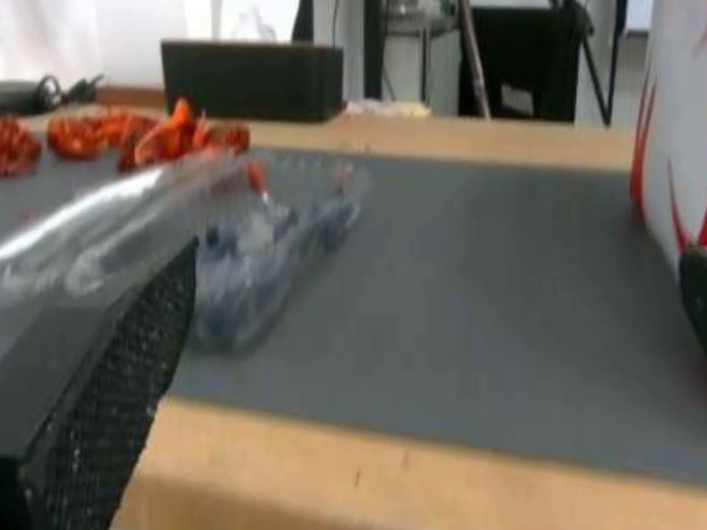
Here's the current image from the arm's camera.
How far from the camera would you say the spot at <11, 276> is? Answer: 12.1 inches
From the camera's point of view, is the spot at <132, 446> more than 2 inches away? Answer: yep
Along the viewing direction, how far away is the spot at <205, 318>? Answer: 11.1 inches
